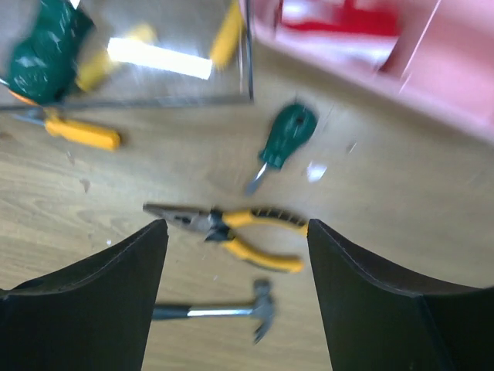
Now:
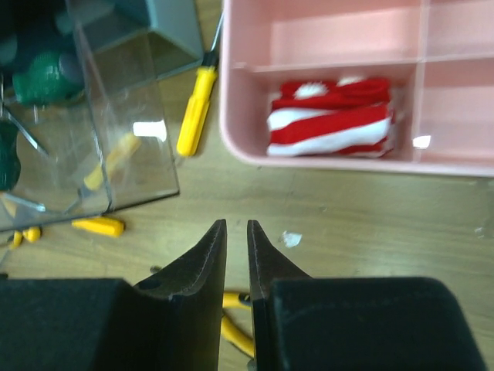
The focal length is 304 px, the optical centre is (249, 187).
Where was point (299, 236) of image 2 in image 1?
[322, 171]
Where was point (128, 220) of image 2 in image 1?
[126, 134]
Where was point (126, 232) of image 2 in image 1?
[122, 147]
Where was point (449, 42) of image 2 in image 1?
out of view
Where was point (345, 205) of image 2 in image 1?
[372, 147]
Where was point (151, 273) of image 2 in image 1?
[151, 196]
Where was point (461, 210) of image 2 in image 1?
[464, 164]
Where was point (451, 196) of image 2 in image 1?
[461, 151]
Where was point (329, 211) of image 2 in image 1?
[356, 151]
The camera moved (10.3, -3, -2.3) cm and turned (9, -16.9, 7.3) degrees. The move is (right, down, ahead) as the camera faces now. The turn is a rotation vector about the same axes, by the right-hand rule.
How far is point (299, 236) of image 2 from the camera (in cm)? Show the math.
Match in image 1: (322, 171)
Lens distortion: small
With the camera's turn undone = (322, 171) rotated by (-9, 16.9, -7.3) degrees = (428, 204)
Shift in x = 428 − 299 = 129 px
Pixels from centre = 428 − 249 = 179 px
Depth = (focal length × move right − pixels from centre × move ahead) / shift = (304 × 10.3 − 179 × (-2.3)) / 129 = (3131.2 − (-411.7)) / 129 = 3542.9 / 129 = 27.5 cm
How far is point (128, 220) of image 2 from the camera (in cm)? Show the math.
Match in image 1: (126, 134)
Lens distortion: small
With the camera's turn undone = (126, 134) rotated by (-9, 16.9, -7.3) degrees = (220, 194)
Shift in x = 220 − 128 = 92 px
Pixels from centre = 220 − 249 = -29 px
Depth = (focal length × move right − pixels from centre × move ahead) / shift = (304 × 10.3 − (-29) × (-2.3)) / 92 = (3131.2 − 66.7) / 92 = 3064.5 / 92 = 33.3 cm
